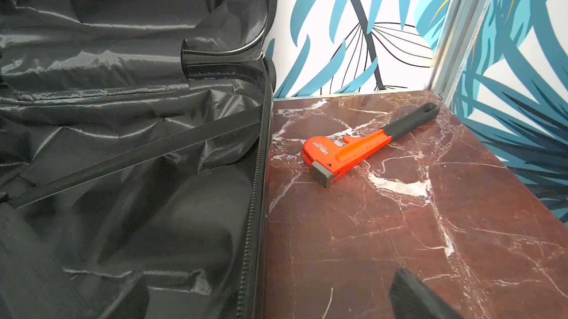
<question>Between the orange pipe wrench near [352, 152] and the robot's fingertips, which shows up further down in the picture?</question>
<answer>the robot's fingertips</answer>
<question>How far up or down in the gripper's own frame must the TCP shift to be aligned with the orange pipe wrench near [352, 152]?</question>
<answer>down: 0.058 meters</answer>
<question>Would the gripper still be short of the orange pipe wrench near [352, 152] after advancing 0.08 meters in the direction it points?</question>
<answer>yep</answer>
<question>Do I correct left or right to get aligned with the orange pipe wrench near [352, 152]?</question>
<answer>right</answer>
